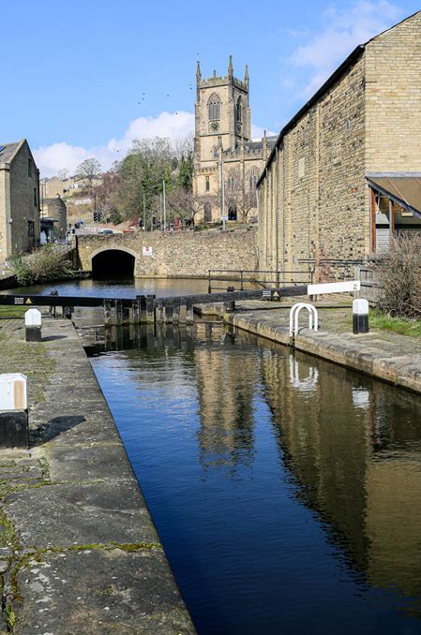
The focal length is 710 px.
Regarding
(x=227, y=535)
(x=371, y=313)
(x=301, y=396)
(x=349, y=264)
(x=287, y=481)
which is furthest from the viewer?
(x=349, y=264)

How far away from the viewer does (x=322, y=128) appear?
83.4 ft

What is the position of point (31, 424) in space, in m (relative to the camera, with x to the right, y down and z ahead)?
(-1.78, 1.07, 7.10)

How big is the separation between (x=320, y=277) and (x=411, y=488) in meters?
19.4

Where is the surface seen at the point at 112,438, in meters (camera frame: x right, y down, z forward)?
(-0.92, 1.14, 6.69)

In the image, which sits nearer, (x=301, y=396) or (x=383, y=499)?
(x=383, y=499)

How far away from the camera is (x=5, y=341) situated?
45.0ft

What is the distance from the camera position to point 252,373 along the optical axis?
13.0 metres

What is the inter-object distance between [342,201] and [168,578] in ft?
65.6

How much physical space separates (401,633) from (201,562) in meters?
1.59

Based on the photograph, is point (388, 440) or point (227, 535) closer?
point (227, 535)

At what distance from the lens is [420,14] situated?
67.6 feet

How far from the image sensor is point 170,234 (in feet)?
206

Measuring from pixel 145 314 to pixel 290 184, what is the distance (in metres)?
12.5

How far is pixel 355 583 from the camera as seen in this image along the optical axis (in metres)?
4.90

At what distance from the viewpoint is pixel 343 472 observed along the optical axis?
726 cm

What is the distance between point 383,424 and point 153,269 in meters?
55.8

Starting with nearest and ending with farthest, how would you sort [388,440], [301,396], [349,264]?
[388,440], [301,396], [349,264]

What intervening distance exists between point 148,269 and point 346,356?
52.2 metres

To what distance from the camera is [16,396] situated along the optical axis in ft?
19.5

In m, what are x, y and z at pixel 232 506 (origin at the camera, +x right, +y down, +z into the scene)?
(0.19, 1.68, 6.36)

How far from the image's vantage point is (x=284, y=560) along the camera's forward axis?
207 inches

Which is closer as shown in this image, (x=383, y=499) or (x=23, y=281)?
(x=383, y=499)
